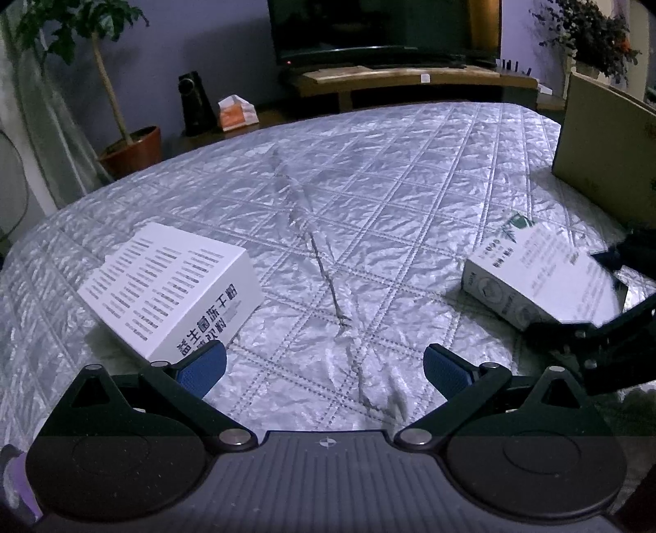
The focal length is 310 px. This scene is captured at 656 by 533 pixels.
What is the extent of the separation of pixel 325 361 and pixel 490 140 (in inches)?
17.19

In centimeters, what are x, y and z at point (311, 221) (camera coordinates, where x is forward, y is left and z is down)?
(29.9, 1.5, -5.2)

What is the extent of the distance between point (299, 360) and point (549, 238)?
8.00 inches

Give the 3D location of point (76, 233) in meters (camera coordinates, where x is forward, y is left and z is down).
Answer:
(0.385, 0.422, -0.069)

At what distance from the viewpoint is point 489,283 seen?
18.3cm

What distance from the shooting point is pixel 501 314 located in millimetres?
187

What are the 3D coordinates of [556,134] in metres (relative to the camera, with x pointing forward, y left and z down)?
(0.443, -0.466, -0.284)

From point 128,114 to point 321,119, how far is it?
1.217 metres

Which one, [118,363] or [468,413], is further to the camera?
[118,363]

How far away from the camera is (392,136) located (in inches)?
17.26

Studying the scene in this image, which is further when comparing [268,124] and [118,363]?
[268,124]

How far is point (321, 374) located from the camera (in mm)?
186

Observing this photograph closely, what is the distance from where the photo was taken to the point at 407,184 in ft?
1.080

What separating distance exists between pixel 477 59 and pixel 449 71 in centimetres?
37.6

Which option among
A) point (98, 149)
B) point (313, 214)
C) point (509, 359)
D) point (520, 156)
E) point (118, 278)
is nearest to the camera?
point (509, 359)

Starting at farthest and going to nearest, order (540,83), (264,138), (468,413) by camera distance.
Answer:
(540,83)
(264,138)
(468,413)

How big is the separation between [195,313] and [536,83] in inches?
71.46

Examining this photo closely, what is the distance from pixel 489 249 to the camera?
0.623 feet

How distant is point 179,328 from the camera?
6.35 inches

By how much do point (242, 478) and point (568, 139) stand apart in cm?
44.4

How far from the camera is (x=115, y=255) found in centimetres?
21.7

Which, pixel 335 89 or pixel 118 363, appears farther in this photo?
pixel 335 89

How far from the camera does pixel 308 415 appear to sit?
167 mm
